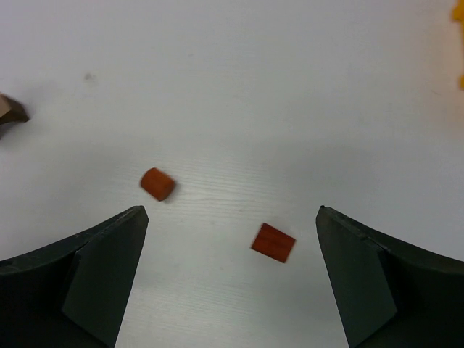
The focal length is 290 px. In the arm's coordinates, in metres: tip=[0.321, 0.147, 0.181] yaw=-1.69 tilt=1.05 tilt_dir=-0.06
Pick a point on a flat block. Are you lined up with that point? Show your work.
Flat block: pixel (274, 242)
Going straight down, the gripper lands at: (247, 222)
Error right in the image ≈ 0.029 m
Error up in the image ≈ -0.022 m
Image right, in the arm's axes = (cos(yaw), sin(yaw)) = (cos(-1.69), sin(-1.69)) = (-0.119, -0.993)
Image up, in the arm's axes = (-sin(yaw), cos(yaw)) = (0.993, -0.119)
Move = error right × image right + error up × image up = 0.029 × (-0.119, -0.993) + (-0.022) × (0.993, -0.119) = (-0.025, -0.026) m
New position = tip + move = (0.321, 0.147) + (-0.025, -0.026) = (0.296, 0.121) m
Length of the move = √((-0.025)² + (-0.026)²) = 0.036 m
Lined up (within 0.02 m)? 0.036 ≥ 0.02, so no
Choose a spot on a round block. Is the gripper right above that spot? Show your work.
Round block: pixel (156, 183)
Going straight down, the gripper lands at: (247, 222)
Error right in the image ≈ -0.099 m
Error up in the image ≈ 0.043 m
Image right, in the arm's axes = (cos(yaw), sin(yaw)) = (cos(-1.69), sin(-1.69)) = (-0.119, -0.993)
Image up, in the arm's axes = (-sin(yaw), cos(yaw)) = (0.993, -0.119)
Move = error right × image right + error up × image up = -0.099 × (-0.119, -0.993) + 0.043 × (0.993, -0.119) = (0.054, 0.093) m
New position = tip + move = (0.321, 0.147) + (0.054, 0.093) = (0.375, 0.240) m
Length of the move = √(0.054² + 0.093²) = 0.108 m
Lined up (within 0.02 m)? 0.108 ≥ 0.02, so no
